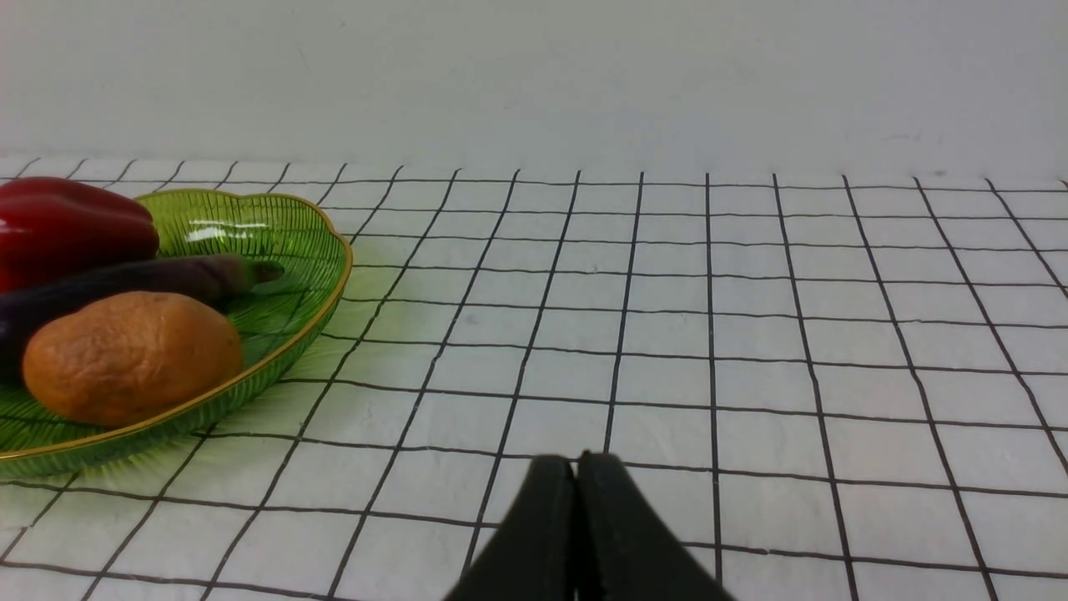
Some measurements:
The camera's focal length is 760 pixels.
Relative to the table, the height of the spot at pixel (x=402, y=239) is 0.000 m.
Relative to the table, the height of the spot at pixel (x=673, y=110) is 0.049 m.
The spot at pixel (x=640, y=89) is 0.065 m above the table.
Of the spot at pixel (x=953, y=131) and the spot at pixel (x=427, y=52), the spot at pixel (x=427, y=52) is higher.
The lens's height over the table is 0.250 m.
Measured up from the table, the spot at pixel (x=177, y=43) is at 0.099 m.
